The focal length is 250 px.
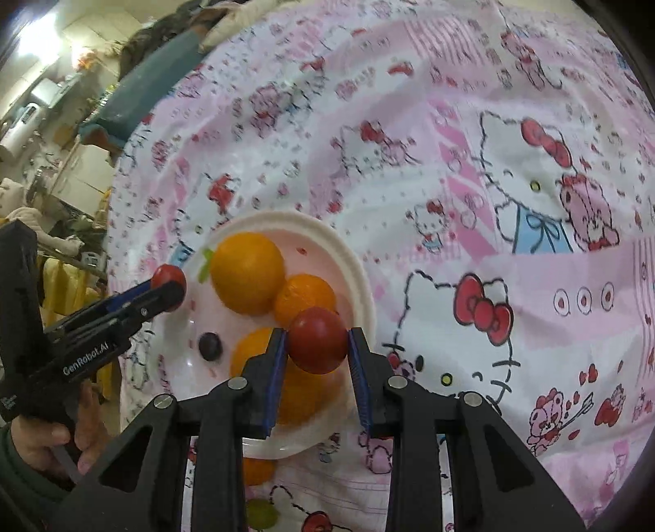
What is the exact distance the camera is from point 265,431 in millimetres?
61

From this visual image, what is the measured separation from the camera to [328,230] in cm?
17.8

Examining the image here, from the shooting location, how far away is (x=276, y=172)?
0.718ft

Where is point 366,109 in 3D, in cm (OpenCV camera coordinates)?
(4.5, -14.9, 19.3)

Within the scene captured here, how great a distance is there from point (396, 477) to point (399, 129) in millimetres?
239

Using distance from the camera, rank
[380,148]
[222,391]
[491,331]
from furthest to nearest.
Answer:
1. [380,148]
2. [491,331]
3. [222,391]

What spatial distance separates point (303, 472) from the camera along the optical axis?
0.144 meters

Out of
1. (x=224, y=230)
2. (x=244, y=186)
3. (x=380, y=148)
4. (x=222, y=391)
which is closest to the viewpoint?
(x=222, y=391)

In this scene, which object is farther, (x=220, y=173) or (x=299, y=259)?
(x=220, y=173)

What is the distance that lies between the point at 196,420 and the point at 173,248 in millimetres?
253

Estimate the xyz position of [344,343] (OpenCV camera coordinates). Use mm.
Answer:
(12, 32, 111)

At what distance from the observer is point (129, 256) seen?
0.301 meters

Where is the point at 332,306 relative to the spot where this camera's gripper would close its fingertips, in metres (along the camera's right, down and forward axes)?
(0.009, -0.014, 0.034)

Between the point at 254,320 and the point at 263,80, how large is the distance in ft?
0.991

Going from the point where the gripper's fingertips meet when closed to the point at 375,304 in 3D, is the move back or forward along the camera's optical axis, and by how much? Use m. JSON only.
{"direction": "forward", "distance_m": 0.019}

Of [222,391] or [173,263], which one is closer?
[222,391]

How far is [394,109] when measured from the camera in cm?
19.0

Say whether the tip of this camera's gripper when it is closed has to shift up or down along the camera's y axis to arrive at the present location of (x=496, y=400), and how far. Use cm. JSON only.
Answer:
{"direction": "down", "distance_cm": 3.5}

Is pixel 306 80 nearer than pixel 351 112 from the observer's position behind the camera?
No

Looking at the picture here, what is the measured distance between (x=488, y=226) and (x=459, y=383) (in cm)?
10.1

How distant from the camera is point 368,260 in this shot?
0.175 metres

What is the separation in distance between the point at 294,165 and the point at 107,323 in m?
0.191

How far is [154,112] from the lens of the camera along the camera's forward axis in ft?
0.984

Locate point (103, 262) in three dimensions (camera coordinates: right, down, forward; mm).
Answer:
(-1759, -76, 1521)

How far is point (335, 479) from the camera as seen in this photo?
0.431 ft

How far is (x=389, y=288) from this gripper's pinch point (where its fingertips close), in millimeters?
62
